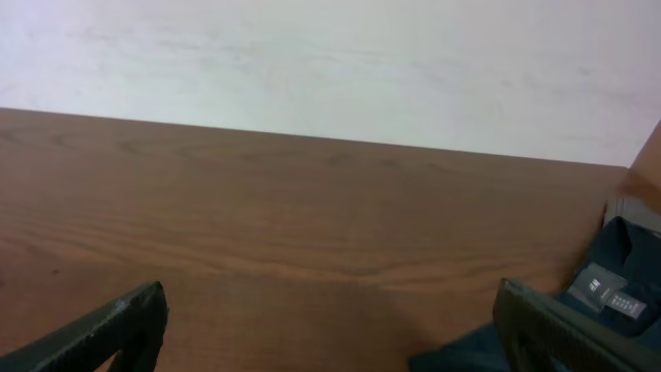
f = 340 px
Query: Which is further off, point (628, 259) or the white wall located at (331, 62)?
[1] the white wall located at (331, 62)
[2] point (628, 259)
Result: [1]
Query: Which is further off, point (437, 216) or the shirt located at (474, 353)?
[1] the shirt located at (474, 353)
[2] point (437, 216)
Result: [2]
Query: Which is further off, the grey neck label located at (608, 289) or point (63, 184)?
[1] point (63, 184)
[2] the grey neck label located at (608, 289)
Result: [1]
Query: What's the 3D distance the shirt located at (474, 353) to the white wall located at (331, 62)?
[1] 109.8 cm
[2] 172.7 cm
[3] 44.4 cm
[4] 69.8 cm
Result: [3]
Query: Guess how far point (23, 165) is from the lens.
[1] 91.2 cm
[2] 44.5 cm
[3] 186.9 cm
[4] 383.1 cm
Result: [2]
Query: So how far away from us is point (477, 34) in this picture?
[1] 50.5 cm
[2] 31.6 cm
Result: [1]
